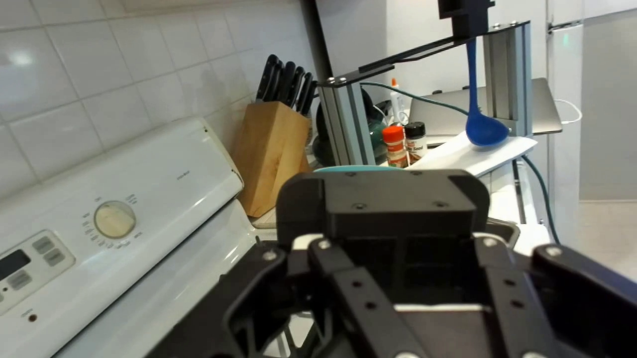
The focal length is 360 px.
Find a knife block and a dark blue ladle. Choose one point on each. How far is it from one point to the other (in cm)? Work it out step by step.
Knife block: pixel (268, 150), depth ~ 80.5 cm
Dark blue ladle: pixel (487, 132), depth ~ 73.5 cm
Difference in the image plane ~ 45.2 cm
Depth difference = 80.5 - 73.5 = 7.0 cm
Distance = sqrt(difference in the image plane**2 + depth difference**2) = sqrt(45.2**2 + 7.0**2) = 45.7 cm
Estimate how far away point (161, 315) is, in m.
0.567
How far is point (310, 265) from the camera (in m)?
0.121
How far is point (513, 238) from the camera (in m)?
0.434
